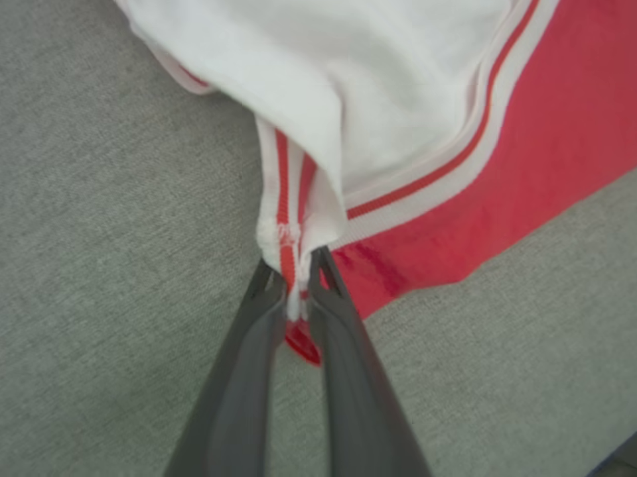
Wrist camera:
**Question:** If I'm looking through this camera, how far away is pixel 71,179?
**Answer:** 10.0 cm

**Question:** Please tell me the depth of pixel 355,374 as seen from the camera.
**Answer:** 6.5 cm

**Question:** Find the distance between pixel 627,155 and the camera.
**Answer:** 13.7 cm

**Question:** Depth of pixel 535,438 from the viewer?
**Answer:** 14.3 cm

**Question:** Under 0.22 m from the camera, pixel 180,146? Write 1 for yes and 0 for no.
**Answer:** 1

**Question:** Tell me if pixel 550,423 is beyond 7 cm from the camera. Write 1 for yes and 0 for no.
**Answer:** 1

